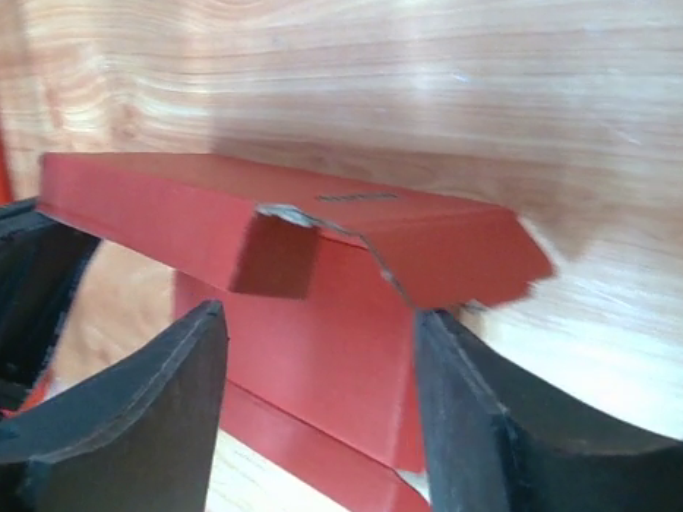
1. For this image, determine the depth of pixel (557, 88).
approximately 17.4 cm
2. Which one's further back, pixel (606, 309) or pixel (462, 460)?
pixel (606, 309)
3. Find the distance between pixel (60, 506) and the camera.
approximately 5.5 cm
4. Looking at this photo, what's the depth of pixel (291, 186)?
approximately 18.7 cm
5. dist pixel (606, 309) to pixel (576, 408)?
approximately 10.2 cm
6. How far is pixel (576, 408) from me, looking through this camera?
approximately 8.8 cm
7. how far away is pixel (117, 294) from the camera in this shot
approximately 38.6 cm
